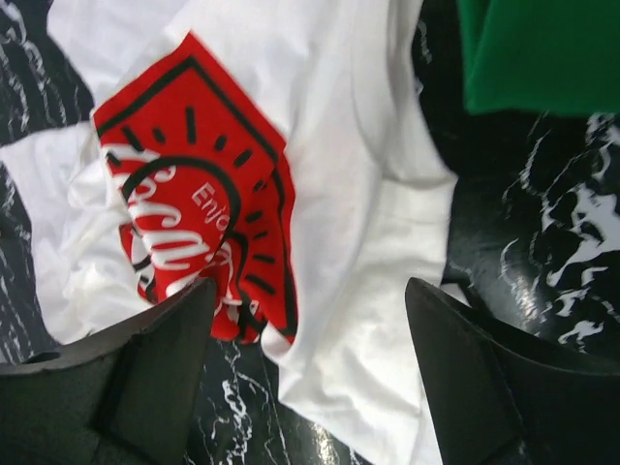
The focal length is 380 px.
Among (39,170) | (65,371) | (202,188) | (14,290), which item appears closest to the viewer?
(65,371)

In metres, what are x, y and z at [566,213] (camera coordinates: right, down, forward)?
(0.136, -0.012, 0.203)

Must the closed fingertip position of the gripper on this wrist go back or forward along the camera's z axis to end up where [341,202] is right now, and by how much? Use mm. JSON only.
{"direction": "forward", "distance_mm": 92}

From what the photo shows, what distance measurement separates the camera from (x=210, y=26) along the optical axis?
25.3 cm

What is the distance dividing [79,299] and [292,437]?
0.895ft

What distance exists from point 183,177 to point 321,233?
3.82 inches

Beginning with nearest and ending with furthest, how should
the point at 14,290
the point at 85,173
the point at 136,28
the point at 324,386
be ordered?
the point at 324,386 → the point at 136,28 → the point at 85,173 → the point at 14,290

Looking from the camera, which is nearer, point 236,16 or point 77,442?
point 77,442

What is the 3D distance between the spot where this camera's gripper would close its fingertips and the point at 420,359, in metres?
0.049

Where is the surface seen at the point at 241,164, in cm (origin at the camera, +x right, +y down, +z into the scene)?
(-4.8, -4.8, 25.4)

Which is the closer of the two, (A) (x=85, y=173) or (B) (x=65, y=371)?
(B) (x=65, y=371)

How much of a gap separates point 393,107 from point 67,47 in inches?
12.47

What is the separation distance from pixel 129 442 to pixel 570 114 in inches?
8.90

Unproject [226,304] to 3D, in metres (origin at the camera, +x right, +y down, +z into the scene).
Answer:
(-0.067, 0.052, 0.291)

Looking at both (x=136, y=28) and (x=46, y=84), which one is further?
(x=46, y=84)

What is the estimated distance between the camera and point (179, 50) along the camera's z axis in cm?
25.0

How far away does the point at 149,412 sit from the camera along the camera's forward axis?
89 mm

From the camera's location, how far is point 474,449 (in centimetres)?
8.7

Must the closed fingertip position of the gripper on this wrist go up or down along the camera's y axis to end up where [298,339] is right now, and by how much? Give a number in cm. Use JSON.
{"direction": "down", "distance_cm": 4.3}

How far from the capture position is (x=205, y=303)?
0.443ft

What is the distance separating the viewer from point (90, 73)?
1.122 feet

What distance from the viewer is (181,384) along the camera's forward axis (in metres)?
0.110

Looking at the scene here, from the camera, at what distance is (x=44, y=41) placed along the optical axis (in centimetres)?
36.0

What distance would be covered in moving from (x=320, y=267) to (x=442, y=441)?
0.137 metres

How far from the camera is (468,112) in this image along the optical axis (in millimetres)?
209

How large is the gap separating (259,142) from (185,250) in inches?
3.39

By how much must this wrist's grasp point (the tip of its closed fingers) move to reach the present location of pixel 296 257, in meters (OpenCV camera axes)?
(-0.009, -0.006, 0.094)
